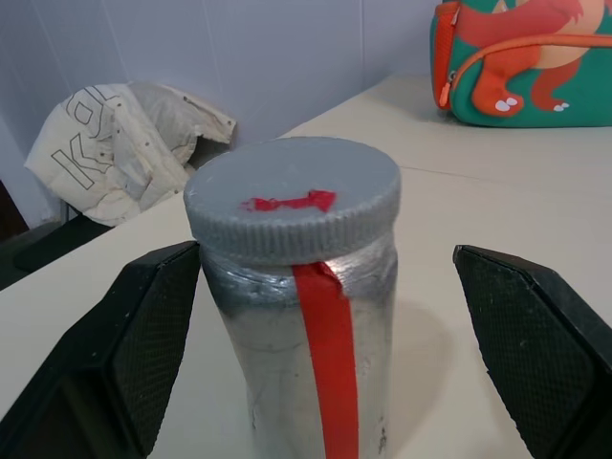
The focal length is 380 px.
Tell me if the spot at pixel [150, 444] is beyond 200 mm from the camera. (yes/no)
no
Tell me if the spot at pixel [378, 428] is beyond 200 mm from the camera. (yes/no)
no
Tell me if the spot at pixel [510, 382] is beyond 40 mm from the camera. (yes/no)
yes
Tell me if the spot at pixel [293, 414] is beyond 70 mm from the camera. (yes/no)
yes
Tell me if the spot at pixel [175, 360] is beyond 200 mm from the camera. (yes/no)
no
